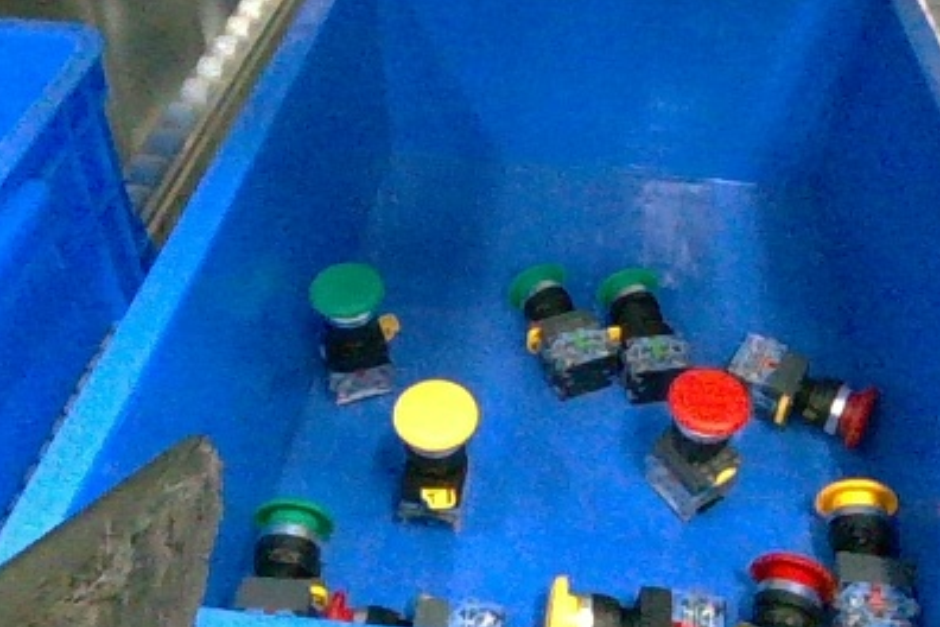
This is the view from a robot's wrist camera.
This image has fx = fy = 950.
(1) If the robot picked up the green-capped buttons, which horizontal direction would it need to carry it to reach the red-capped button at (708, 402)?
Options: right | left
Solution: right
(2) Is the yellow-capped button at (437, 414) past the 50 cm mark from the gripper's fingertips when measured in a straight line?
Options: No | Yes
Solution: No
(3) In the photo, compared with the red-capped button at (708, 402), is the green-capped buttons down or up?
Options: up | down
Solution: up
